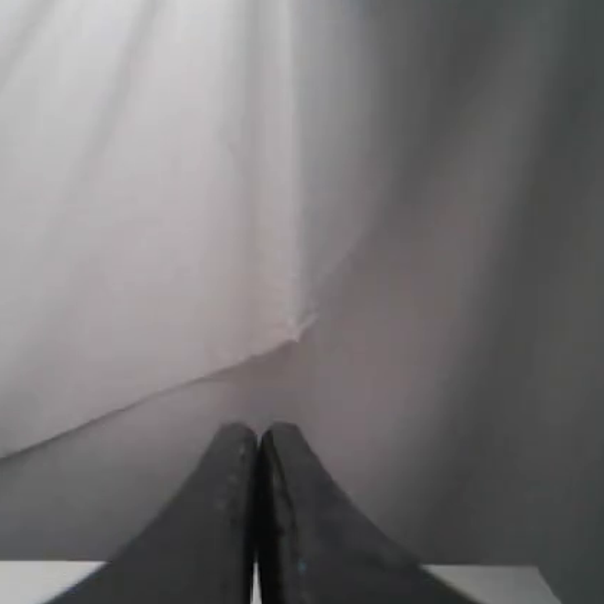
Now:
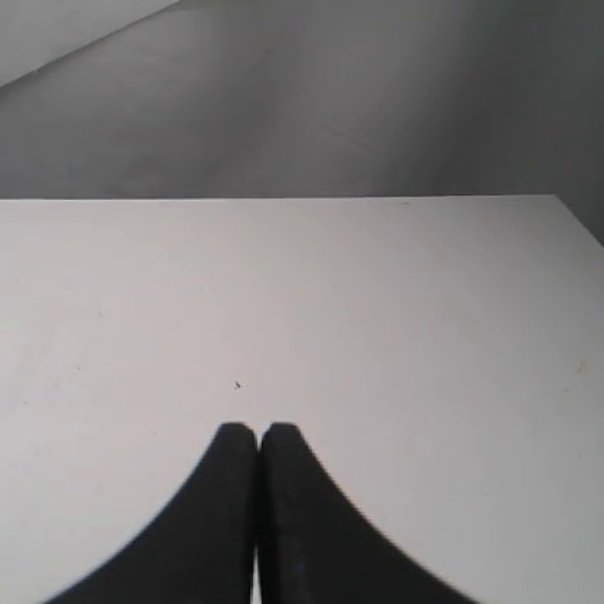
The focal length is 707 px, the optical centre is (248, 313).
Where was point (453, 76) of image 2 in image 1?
[435, 442]
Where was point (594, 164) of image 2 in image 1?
[572, 521]
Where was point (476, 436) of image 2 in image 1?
out of view
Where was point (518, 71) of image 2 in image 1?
[491, 439]
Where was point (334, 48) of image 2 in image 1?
[330, 415]
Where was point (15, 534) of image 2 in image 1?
out of view
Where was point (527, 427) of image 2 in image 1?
out of view
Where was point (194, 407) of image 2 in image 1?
out of view
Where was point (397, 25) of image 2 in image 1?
[383, 399]
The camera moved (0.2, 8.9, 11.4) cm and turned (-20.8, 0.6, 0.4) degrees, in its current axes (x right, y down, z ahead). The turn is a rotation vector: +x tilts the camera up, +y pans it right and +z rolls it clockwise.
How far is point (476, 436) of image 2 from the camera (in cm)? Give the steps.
In image 1: out of view, so can't triangulate
Depth by eye ≈ 39.1 cm
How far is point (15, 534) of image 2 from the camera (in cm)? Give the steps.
In image 1: out of view, so can't triangulate
Depth by eye ≈ 33.5 cm
